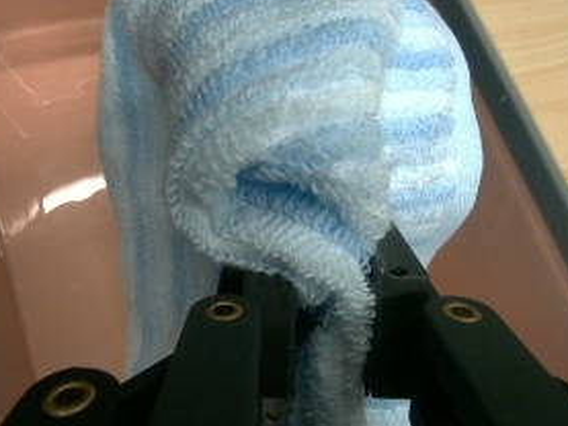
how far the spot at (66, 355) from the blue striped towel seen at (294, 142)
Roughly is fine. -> 148 millimeters.
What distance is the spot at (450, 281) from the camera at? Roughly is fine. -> 208 millimeters.
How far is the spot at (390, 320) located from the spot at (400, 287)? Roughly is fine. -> 6 millimeters.
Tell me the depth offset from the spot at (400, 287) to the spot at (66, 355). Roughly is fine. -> 98 millimeters.
